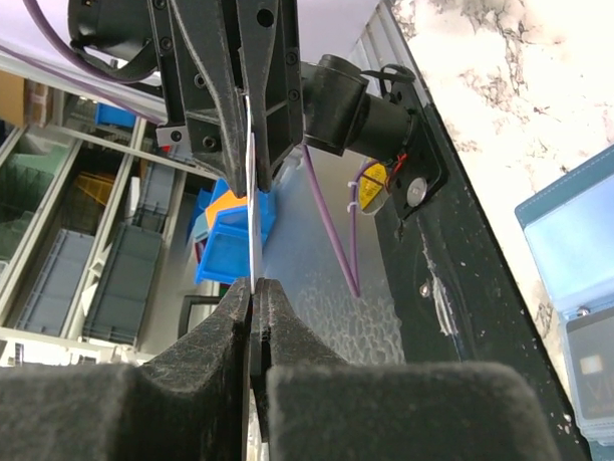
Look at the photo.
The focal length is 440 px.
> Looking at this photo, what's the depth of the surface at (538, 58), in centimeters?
34
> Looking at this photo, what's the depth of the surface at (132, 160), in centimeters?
247
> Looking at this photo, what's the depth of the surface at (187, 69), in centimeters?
21
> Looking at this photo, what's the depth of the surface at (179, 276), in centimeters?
218
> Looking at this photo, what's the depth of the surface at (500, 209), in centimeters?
34
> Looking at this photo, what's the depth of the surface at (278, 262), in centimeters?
80
